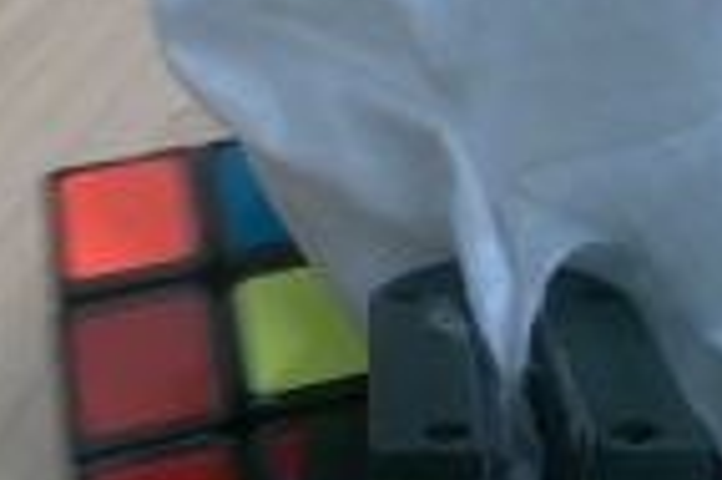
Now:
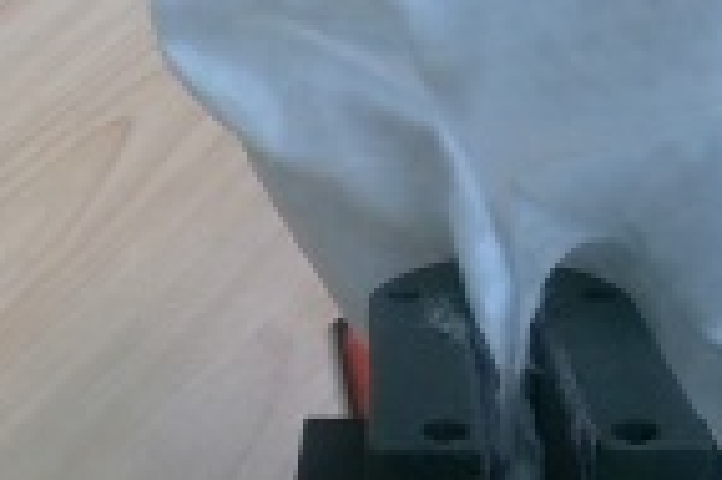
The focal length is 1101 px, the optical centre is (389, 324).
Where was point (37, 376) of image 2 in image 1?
out of view
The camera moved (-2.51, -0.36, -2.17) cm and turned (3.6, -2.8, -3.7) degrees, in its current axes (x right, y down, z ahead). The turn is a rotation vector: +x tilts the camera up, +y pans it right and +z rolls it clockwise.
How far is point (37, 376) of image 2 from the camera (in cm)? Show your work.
Match in image 1: out of view, so can't triangulate
Depth ≈ 21.3 cm
